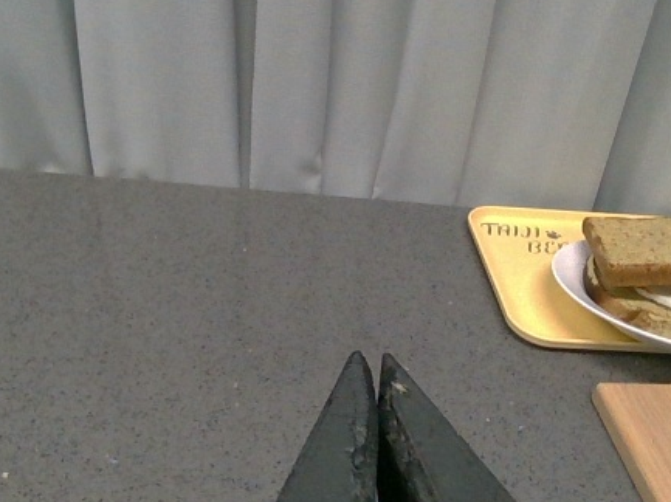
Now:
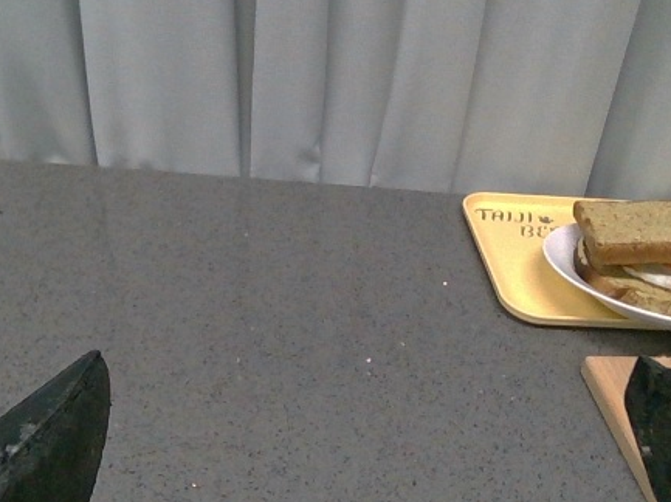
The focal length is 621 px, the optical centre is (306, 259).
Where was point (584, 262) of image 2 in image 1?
[595, 282]
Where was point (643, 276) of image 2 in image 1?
[656, 298]
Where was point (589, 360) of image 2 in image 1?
[600, 387]
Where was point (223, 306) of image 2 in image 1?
[221, 325]
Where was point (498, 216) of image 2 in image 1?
[504, 230]
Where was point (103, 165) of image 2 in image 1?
[98, 174]
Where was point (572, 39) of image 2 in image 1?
[582, 50]
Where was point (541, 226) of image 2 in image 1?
[549, 242]
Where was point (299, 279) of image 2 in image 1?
[300, 297]
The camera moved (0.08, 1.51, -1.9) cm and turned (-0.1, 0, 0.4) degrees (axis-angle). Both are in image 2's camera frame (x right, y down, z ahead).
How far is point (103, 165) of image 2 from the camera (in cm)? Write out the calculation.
In image 1: (98, 174)
Lens distortion: small
With the camera's turn undone = (98, 174) rotated by (0.1, 0, -0.4) degrees = (97, 174)
Shift in y = 174 − 165 = 9 px, too small to triangulate
Estimated depth ≈ 75.3 cm
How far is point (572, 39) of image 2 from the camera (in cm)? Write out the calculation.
In image 1: (582, 50)
Lens distortion: small
With the camera's turn undone = (582, 50) rotated by (0.1, 0, -0.4) degrees = (581, 47)
Shift in x = 581 − 572 = 9 px, too small to triangulate
Estimated depth ≈ 63.0 cm
